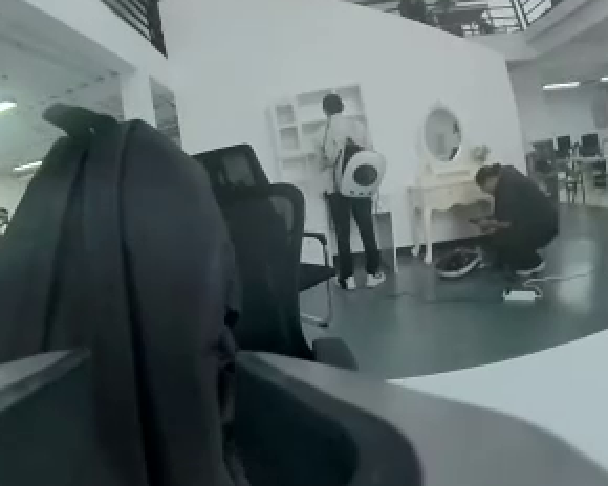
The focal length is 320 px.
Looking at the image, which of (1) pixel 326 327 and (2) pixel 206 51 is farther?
(2) pixel 206 51

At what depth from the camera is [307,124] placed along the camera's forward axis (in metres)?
3.16

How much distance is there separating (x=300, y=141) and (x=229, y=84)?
1003 mm

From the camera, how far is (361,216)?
2883 millimetres

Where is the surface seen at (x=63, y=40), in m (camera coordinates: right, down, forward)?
(-1.568, -1.420, 1.455)

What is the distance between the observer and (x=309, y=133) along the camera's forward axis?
10.433 feet

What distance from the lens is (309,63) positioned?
310.1 cm

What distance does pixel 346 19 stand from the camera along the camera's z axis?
3.04 meters

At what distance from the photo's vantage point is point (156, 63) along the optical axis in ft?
8.80

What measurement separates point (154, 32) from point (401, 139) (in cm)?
303.7

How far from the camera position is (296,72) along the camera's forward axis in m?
3.11

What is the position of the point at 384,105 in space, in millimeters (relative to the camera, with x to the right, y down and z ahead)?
(890, -1346, 3218)

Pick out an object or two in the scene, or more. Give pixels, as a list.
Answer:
- backpack [116,273]

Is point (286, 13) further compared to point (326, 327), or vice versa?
point (286, 13)

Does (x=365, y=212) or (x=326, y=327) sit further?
(x=365, y=212)

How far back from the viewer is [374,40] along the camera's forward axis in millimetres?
3093

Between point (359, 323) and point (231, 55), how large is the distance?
113.91 inches

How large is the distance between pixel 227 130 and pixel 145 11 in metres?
1.83
